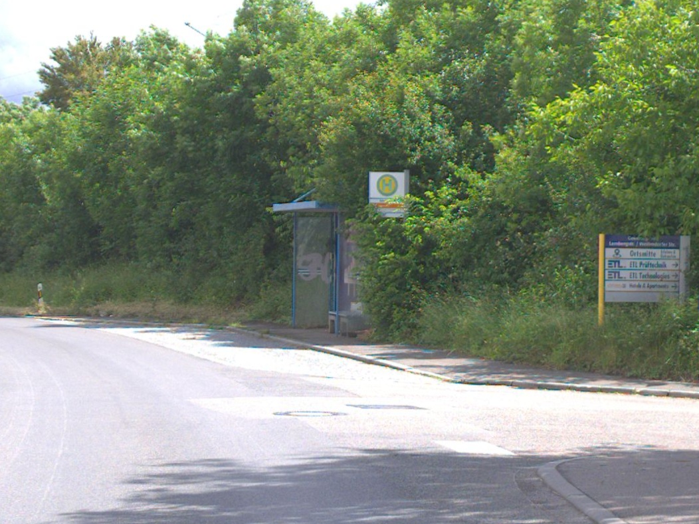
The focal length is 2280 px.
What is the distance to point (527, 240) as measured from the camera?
43.2 m

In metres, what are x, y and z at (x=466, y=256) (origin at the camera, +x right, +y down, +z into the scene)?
(2.29, -0.12, 44.72)

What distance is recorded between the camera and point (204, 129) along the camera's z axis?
62995mm

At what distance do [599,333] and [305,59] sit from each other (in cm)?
2639

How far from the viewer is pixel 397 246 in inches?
1793

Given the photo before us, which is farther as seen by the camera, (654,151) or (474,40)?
(474,40)

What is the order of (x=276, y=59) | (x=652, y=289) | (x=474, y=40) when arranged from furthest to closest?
(x=276, y=59) > (x=474, y=40) > (x=652, y=289)

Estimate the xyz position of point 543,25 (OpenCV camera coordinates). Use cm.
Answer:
(406, -492, 4771)

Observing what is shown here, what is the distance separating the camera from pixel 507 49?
4755cm

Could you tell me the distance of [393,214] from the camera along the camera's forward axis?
4566 centimetres

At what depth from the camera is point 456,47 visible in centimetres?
4889

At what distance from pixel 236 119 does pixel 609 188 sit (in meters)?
25.0

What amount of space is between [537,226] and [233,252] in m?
25.5

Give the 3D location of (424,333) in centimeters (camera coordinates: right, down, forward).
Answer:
(147, 139, 4501)

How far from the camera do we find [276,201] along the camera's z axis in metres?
61.7

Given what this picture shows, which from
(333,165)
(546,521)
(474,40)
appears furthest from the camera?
(333,165)

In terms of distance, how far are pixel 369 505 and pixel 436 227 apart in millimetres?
30914

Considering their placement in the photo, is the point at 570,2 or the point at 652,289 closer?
the point at 652,289

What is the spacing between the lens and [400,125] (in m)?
46.1

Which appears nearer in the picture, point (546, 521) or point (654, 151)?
point (546, 521)

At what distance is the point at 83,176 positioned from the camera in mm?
79151

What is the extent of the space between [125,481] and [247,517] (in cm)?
246

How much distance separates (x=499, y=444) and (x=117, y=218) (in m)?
58.3
